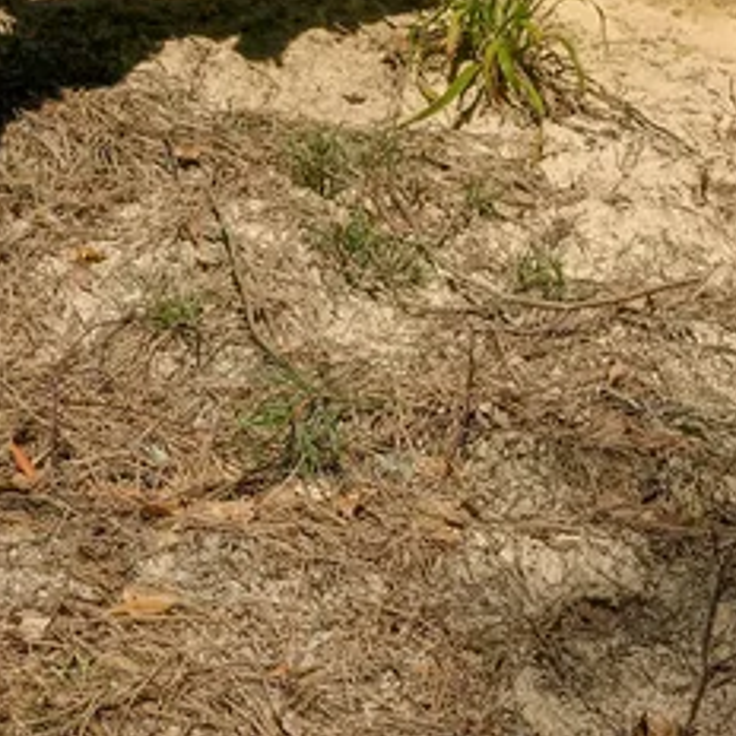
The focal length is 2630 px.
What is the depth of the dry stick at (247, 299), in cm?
551.0
